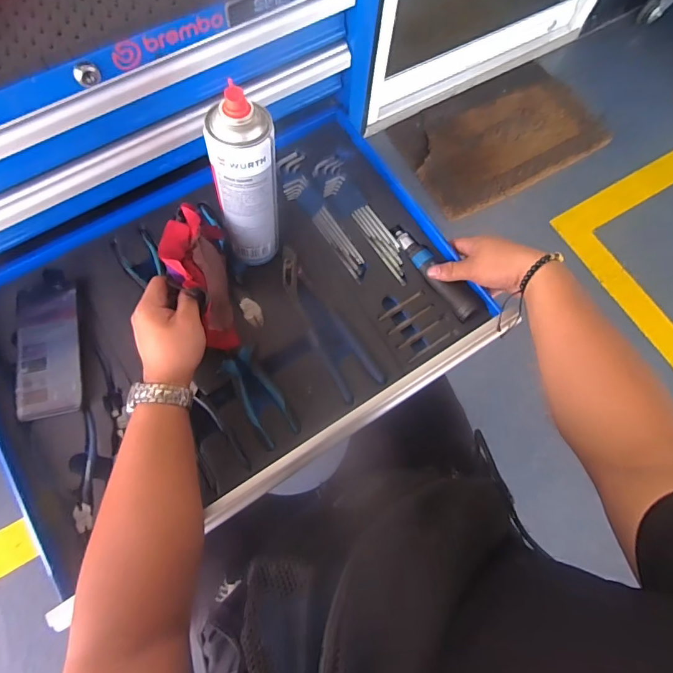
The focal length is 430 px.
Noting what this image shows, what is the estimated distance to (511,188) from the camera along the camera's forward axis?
1.451 meters

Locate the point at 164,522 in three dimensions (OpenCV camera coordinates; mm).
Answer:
(-158, 171, 392)

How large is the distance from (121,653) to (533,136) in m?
1.770

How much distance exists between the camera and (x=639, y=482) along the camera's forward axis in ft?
1.226

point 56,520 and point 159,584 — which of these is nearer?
point 159,584

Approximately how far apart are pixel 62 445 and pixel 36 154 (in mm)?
334

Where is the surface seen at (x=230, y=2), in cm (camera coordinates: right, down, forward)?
(-10.1, -31.8, 40.2)

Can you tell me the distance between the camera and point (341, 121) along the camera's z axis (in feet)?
2.086

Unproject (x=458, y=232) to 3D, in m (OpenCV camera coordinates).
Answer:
(0.420, -0.358, 1.474)

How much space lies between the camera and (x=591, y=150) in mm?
1534

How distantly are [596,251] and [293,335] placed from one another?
1.277m

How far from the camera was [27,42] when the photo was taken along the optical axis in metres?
0.354

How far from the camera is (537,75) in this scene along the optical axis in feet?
5.258

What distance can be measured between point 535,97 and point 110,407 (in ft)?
5.837

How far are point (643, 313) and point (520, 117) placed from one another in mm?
840

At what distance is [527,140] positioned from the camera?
1.536 meters

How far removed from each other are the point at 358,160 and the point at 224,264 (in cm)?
25.9

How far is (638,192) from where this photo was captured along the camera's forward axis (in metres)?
1.466

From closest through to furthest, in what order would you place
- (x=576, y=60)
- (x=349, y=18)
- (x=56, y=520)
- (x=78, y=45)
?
1. (x=78, y=45)
2. (x=56, y=520)
3. (x=349, y=18)
4. (x=576, y=60)

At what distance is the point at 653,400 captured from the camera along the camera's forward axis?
0.388m

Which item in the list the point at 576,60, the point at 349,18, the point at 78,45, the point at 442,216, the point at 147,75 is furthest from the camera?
the point at 576,60

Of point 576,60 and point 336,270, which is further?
point 576,60

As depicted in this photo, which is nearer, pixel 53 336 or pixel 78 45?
pixel 78 45
